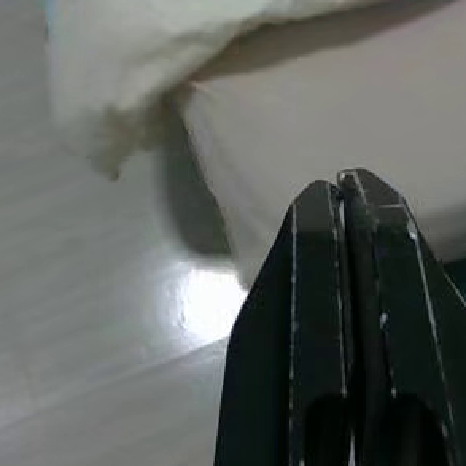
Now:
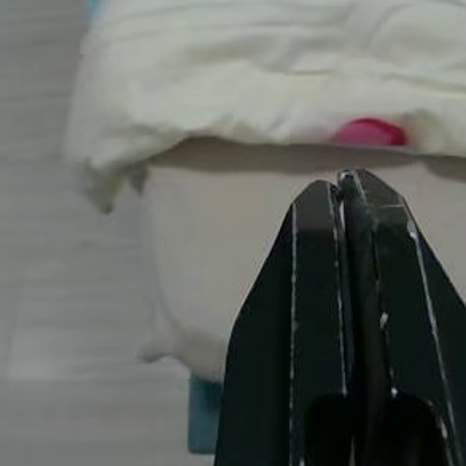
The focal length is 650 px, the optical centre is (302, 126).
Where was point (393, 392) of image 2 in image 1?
on the gripper
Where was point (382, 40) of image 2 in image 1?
out of view
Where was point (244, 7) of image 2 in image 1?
out of view
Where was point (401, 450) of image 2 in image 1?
on the gripper
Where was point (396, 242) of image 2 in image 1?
on the gripper
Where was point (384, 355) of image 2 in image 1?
on the gripper
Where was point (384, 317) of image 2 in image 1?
on the gripper
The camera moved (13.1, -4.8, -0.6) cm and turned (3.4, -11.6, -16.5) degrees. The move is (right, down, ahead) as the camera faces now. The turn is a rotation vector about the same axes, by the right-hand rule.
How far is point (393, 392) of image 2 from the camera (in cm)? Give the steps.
Same point in image 1: it moves with the camera, so can't triangulate
Depth by eye: about 6.4 cm
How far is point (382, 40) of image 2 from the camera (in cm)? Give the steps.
Same point in image 1: out of view, so can't triangulate
Depth by eye: about 39.8 cm
